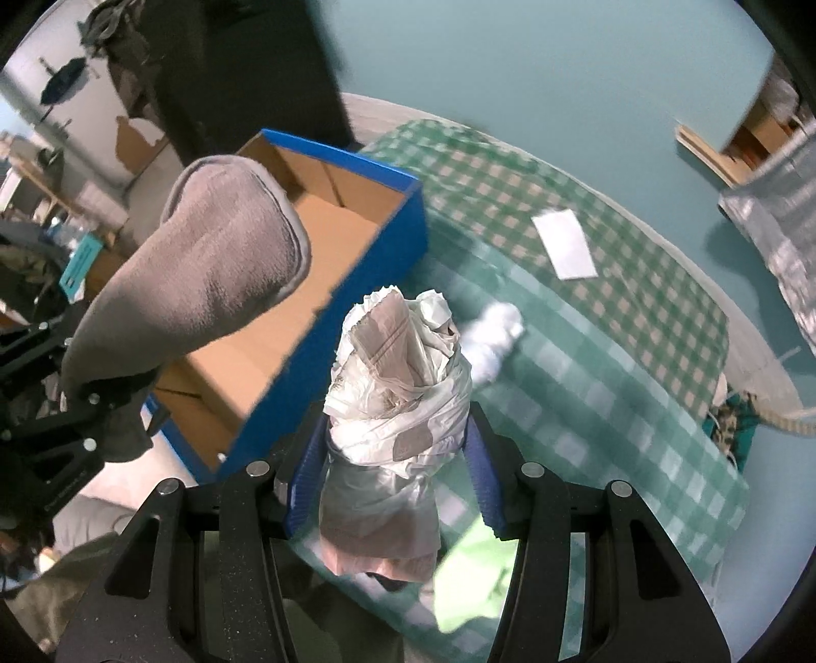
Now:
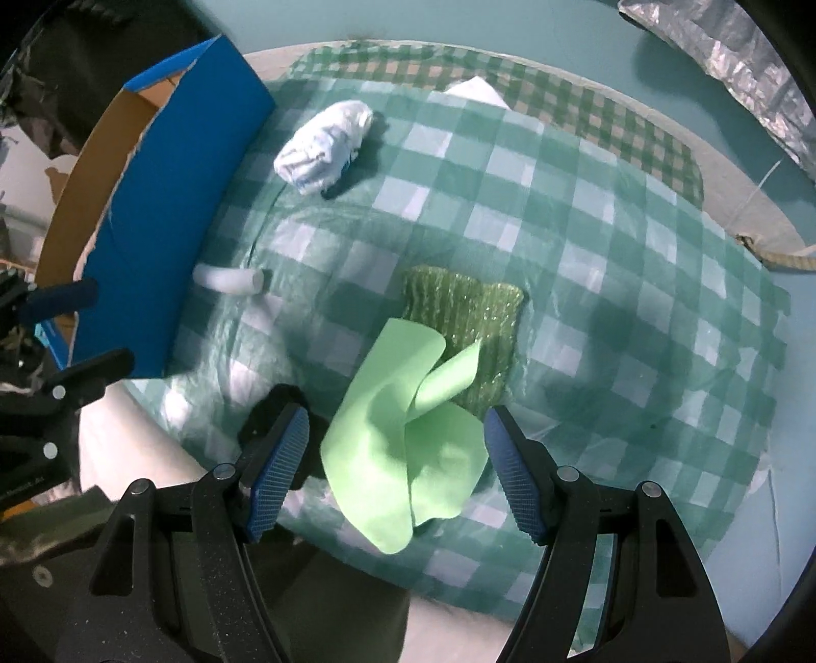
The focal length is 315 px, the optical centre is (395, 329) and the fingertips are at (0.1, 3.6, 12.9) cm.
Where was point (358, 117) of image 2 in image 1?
[513, 327]
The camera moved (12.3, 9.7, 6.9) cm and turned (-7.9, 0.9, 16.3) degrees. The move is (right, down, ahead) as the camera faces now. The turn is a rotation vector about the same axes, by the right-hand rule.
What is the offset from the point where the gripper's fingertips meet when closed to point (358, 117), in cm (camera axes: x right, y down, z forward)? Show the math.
In image 1: (513, 327)
Lens distortion: too large to triangulate
Depth by eye ≈ 20.5 cm
Right of the camera ≈ -2.8 cm
Down from the camera ≈ -16.6 cm
From the fingertips = (right, down, depth) - fingertips = (-2.8, -16.6, 20.5) - (0.1, 3.6, 12.9) = (-2.9, -20.2, 7.6) cm
Between the fingers? no
